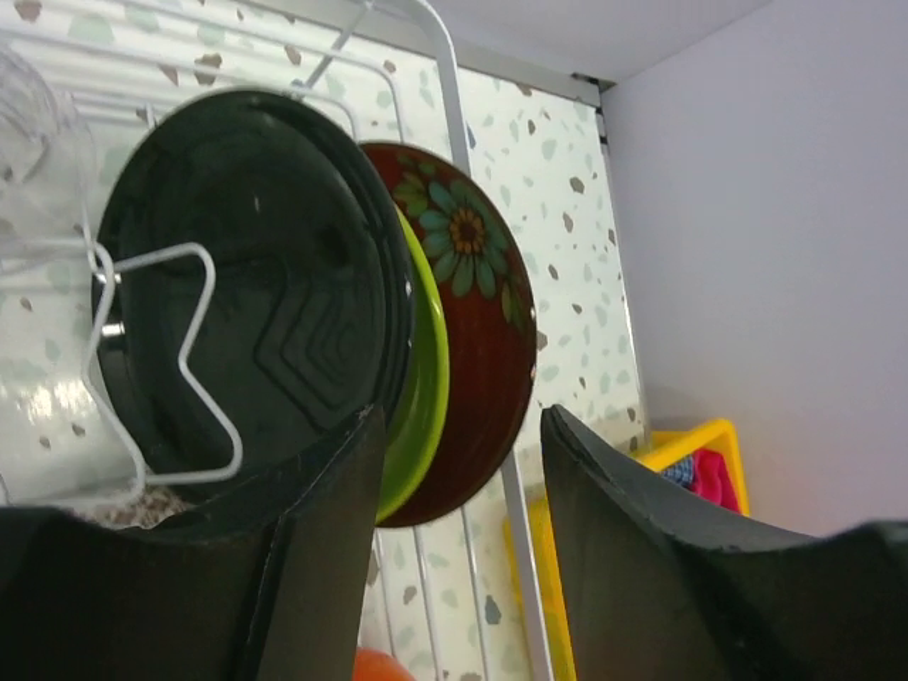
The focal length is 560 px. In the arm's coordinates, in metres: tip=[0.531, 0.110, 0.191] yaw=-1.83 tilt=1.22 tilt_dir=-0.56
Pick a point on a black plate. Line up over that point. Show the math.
Black plate: pixel (256, 298)
Going straight down, the gripper lands at: (250, 447)
Gap right in the picture: about -0.033 m
Gap up in the picture: about 0.045 m
Picture right, in the arm's axes = (cos(yaw), sin(yaw)) = (cos(-1.83), sin(-1.83)) = (-0.256, -0.967)
Picture up, in the arm's axes = (-sin(yaw), cos(yaw)) = (0.967, -0.256)
Move = gap right * picture right + gap up * picture up = -0.033 * (-0.256, -0.967) + 0.045 * (0.967, -0.256) = (0.052, 0.020) m
Goal = tip + move = (0.531, 0.110) + (0.052, 0.020) = (0.583, 0.130) m
Distance to move = sqrt(0.052^2 + 0.020^2) = 0.056 m
Already lined up (within 0.02 m)? 0.056 >= 0.02, so no
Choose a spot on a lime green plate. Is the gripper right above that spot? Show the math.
Lime green plate: pixel (430, 372)
Going straight down, the gripper lands at: (250, 447)
Gap right in the picture: about 0.012 m
Gap up in the picture: about 0.018 m
Picture right, in the arm's axes = (cos(yaw), sin(yaw)) = (cos(-1.83), sin(-1.83)) = (-0.256, -0.967)
Picture up, in the arm's axes = (-sin(yaw), cos(yaw)) = (0.967, -0.256)
Move = gap right * picture right + gap up * picture up = 0.012 * (-0.256, -0.967) + 0.018 * (0.967, -0.256) = (0.014, -0.016) m
Goal = tip + move = (0.531, 0.110) + (0.014, -0.016) = (0.545, 0.094) m
Distance to move = sqrt(0.014^2 + (-0.016)^2) = 0.021 m
Lined up (within 0.02 m)? 0.021 >= 0.02, so no
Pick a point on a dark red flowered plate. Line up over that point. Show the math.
Dark red flowered plate: pixel (483, 284)
Going straight down, the gripper lands at: (250, 447)
Gap right in the picture: about 0.032 m
Gap up in the picture: about 0.052 m
Picture right, in the arm's axes = (cos(yaw), sin(yaw)) = (cos(-1.83), sin(-1.83)) = (-0.256, -0.967)
Picture up, in the arm's axes = (-sin(yaw), cos(yaw)) = (0.967, -0.256)
Move = gap right * picture right + gap up * picture up = 0.032 * (-0.256, -0.967) + 0.052 * (0.967, -0.256) = (0.042, -0.044) m
Goal = tip + move = (0.531, 0.110) + (0.042, -0.044) = (0.573, 0.066) m
Distance to move = sqrt(0.042^2 + (-0.044)^2) = 0.061 m
Already lined up (within 0.02 m)? 0.061 >= 0.02, so no
